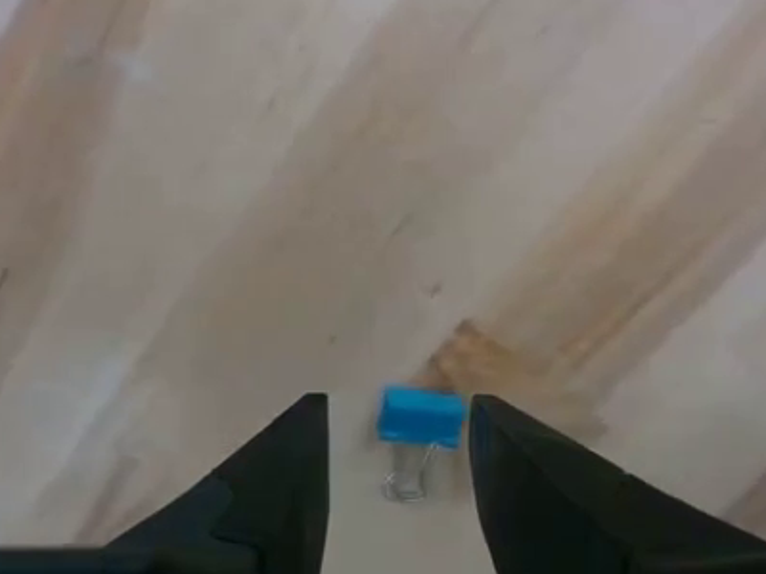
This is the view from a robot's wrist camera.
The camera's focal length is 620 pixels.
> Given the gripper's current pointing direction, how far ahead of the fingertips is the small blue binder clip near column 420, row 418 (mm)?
13mm.
